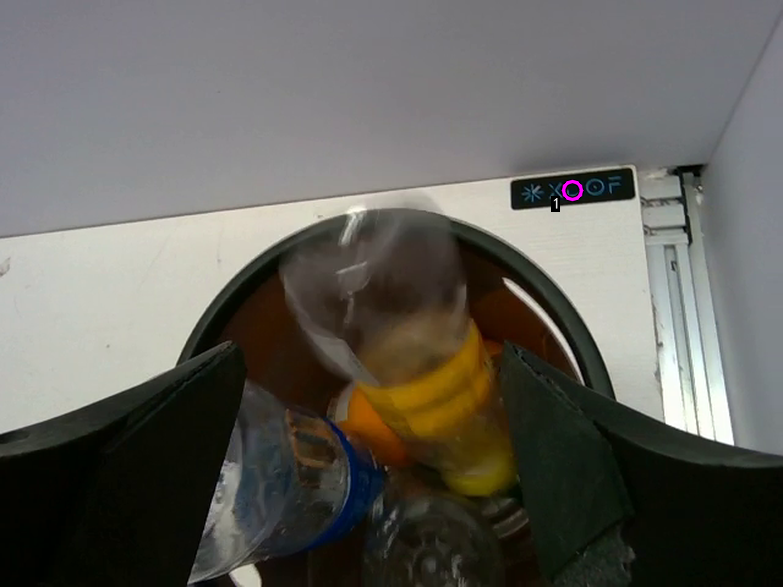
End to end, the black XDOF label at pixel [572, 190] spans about 11 cm.
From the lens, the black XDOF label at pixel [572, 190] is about 45 cm away.
